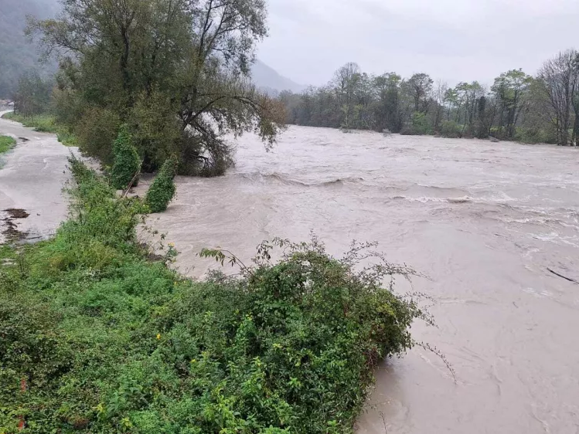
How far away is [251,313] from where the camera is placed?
496 centimetres

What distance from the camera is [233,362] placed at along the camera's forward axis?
4423 mm

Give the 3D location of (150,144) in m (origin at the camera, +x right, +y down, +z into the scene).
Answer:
(-6.57, -3.45, 19.04)

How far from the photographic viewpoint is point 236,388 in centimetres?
405

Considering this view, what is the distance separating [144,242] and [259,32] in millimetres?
18446

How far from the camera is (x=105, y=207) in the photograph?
31.1 ft

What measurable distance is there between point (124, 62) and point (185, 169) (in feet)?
19.9

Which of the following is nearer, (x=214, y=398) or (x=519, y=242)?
(x=214, y=398)

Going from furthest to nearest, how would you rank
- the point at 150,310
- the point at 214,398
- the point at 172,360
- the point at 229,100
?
the point at 229,100, the point at 150,310, the point at 172,360, the point at 214,398

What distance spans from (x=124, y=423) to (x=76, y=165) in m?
12.7

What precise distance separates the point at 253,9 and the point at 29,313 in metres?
22.7

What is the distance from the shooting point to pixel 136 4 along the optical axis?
59.8 ft

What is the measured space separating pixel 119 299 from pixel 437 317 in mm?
5312

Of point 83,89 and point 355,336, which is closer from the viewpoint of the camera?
point 355,336

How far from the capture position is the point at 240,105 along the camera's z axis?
21646mm

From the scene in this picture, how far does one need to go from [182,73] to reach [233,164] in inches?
247

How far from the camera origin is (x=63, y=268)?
25.3 feet

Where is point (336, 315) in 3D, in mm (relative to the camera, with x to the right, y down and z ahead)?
(558, 1168, 4799)

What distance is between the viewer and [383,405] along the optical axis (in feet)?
16.0

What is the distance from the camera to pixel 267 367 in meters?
4.29

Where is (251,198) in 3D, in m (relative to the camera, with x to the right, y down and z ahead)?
(-1.57, -0.78, 16.73)

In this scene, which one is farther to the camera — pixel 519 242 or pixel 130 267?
pixel 519 242

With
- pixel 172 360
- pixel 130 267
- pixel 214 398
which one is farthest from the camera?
pixel 130 267
